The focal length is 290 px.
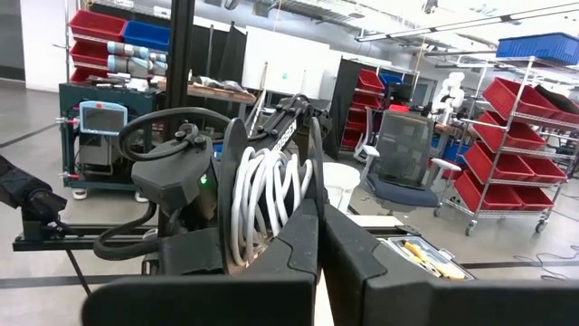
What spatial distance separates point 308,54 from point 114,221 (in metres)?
3.977

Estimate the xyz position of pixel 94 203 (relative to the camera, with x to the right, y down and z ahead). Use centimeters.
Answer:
(-151.3, 29.8, 223.7)

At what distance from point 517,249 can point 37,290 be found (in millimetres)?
3721

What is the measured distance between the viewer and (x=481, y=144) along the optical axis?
3082mm

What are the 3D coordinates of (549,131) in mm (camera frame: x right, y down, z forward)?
(2859, -363, 3203)

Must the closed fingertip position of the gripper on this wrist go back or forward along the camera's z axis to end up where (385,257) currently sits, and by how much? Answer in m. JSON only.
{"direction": "back", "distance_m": 0.045}

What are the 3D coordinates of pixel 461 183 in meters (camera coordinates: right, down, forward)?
(1.870, 0.205, 3.183)

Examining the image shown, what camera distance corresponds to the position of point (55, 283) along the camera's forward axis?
144.9 cm

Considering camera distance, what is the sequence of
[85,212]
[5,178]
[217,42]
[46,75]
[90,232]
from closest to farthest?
[5,178] < [90,232] < [85,212] < [217,42] < [46,75]

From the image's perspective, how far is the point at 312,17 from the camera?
208.45 inches

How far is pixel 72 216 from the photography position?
6.623 ft

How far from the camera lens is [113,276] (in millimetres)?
1555

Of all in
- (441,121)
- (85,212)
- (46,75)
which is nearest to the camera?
(85,212)

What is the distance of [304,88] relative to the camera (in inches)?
201.04

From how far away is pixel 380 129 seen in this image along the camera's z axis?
2722 millimetres

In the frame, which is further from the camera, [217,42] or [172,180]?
[217,42]

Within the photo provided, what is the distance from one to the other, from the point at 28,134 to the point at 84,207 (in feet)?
6.457

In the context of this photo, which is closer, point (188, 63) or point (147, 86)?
point (188, 63)

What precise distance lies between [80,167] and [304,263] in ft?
9.075

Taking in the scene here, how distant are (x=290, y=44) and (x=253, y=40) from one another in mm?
617

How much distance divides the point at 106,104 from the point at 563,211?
5.756 metres

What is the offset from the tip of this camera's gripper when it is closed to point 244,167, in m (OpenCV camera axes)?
(-0.029, -0.017, 0.010)

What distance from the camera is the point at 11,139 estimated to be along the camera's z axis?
10.083ft

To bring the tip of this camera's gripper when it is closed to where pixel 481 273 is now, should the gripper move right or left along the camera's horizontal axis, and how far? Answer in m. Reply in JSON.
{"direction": "right", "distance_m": 1.512}

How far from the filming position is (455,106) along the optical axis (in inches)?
131.35

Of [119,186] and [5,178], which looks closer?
[5,178]

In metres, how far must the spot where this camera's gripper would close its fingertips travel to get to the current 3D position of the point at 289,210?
0.012
